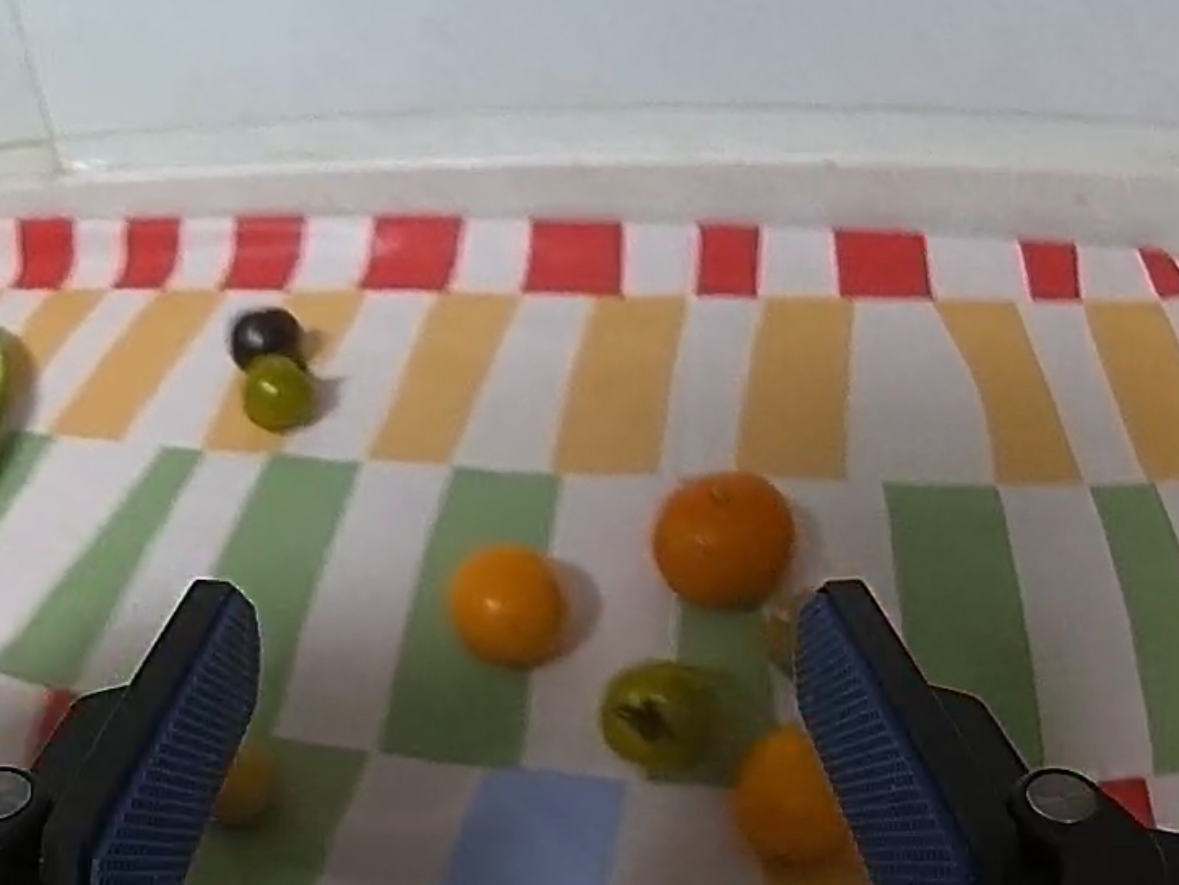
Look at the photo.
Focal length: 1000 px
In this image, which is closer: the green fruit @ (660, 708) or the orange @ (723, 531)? The green fruit is closer to the camera.
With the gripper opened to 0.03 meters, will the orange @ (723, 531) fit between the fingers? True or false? False
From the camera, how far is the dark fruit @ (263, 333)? Roughly 389 millimeters.
